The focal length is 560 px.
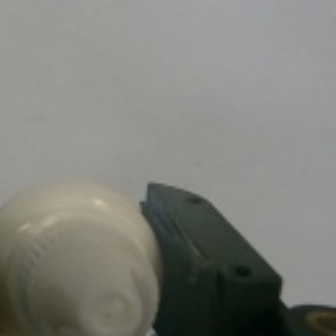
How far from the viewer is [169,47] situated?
20.2 centimetres

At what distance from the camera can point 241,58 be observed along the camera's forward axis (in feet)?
0.691

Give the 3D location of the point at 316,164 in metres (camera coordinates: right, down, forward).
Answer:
(0.049, -0.001, 0.214)

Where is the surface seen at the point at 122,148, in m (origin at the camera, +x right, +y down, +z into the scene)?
(-0.016, -0.006, 0.192)

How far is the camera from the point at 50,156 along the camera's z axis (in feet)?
0.600

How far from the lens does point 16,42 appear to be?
0.606 ft

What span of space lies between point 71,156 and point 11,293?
0.109m

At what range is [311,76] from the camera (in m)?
0.218

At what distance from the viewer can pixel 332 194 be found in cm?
21.5

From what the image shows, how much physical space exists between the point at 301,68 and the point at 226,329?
15.4 centimetres

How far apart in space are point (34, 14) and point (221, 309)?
141 millimetres

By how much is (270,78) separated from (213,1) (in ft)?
0.110

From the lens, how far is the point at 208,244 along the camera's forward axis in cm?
8.6

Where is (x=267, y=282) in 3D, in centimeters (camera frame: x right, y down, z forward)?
(1.2, 1.5, 7.9)

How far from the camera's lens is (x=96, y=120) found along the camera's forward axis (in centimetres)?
19.0

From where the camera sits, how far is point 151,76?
19.9 cm

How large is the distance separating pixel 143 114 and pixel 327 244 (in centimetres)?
7.7
